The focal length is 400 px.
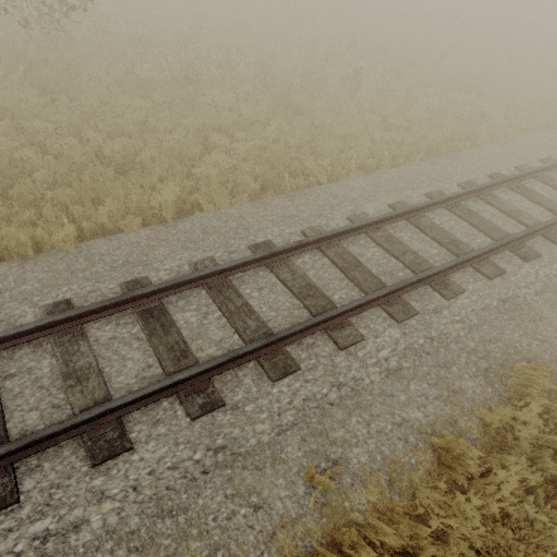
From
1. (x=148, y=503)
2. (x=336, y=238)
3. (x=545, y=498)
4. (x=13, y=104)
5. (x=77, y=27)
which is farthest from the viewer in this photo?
(x=77, y=27)

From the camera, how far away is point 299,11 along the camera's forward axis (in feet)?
73.9

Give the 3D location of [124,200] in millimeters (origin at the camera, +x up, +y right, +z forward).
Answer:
(1450, -2927, 7783)

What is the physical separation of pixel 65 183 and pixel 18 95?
4.35 meters

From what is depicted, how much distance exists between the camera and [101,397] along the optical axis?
440 centimetres

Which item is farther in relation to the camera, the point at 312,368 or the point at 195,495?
the point at 312,368

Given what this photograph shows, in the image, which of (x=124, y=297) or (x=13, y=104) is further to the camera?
(x=13, y=104)

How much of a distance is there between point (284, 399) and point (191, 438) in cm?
118

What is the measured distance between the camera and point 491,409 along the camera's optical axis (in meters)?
5.26

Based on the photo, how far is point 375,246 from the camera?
23.9 ft

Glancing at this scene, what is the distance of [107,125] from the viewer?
10.5m

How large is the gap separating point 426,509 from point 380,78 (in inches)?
579

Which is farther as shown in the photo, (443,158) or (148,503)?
(443,158)

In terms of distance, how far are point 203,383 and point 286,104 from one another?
1097 centimetres

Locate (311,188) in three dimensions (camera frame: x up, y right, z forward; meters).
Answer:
(1.89, 0.70, 9.00)

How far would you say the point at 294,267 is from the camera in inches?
257

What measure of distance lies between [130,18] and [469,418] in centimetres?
2002

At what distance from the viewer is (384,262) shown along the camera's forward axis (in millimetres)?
6983

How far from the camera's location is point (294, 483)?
411cm

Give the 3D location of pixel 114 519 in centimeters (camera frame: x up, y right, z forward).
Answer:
(-232, -158, 363)

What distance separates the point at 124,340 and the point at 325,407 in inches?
106

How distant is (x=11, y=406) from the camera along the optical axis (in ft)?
13.9

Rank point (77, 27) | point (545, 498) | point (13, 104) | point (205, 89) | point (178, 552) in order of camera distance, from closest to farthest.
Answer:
point (178, 552)
point (545, 498)
point (13, 104)
point (205, 89)
point (77, 27)
